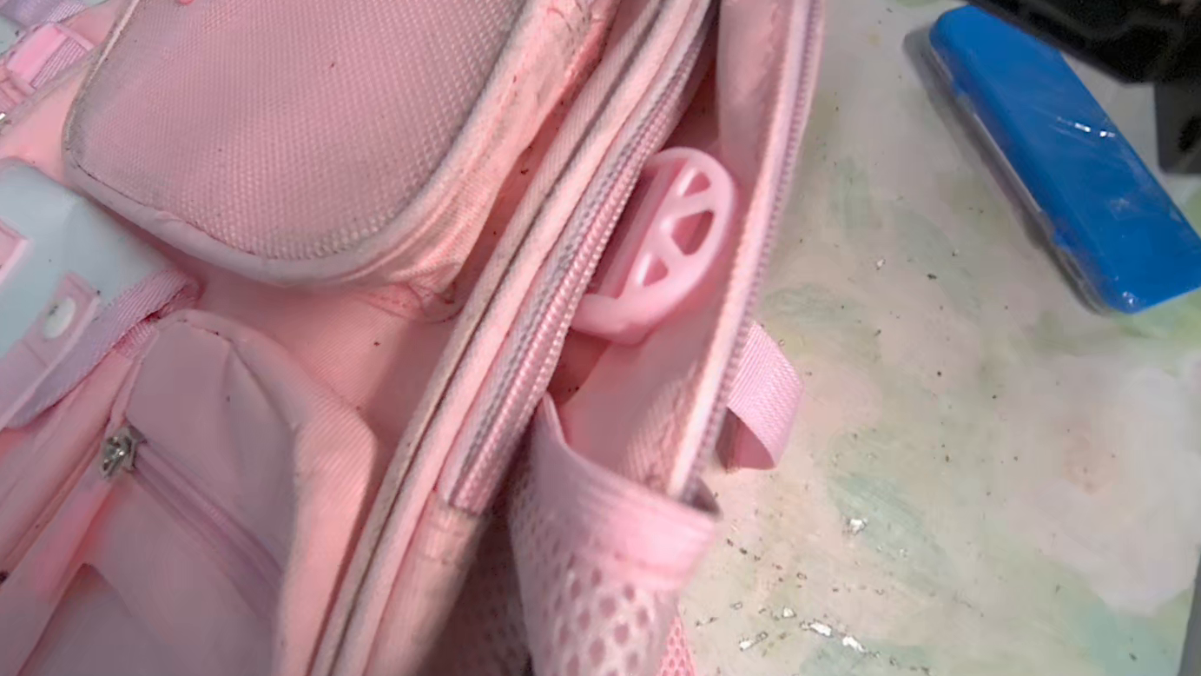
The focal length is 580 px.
### To drag the blue case at 1066,160 toward the centre of the photo, which way should it be pulled, left or right?
[a] right [b] left
b

### Is the bag at 333,115 more or less of a hazard to an arm working on the left side of the view than to one on the right?
[a] more [b] less
a

